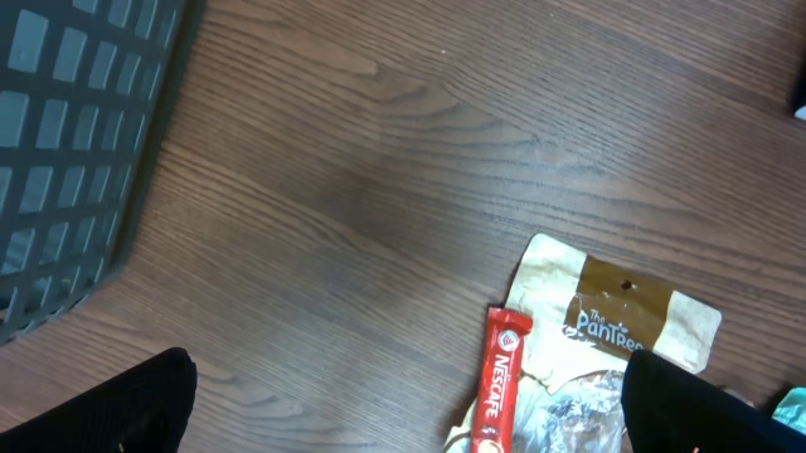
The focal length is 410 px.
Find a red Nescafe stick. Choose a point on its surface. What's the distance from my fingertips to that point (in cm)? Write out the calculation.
Where the fingertips would meet: at (400, 371), depth: about 9.5 cm
Red Nescafe stick: at (508, 322), depth: about 30.9 cm
Forward = object depth - fingertip depth = 30.9 - 9.5 = 21.4 cm
Right of the fingertips: about 7.9 cm
Down from the fingertips: about 3.8 cm
Total distance = sqrt(forward^2 + right^2 + down^2) = sqrt(21.4^2 + 7.9^2 + 3.8^2) = 23.1 cm
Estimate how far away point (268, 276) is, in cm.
33.5
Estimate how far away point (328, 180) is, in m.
0.321
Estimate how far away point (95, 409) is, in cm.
6.5
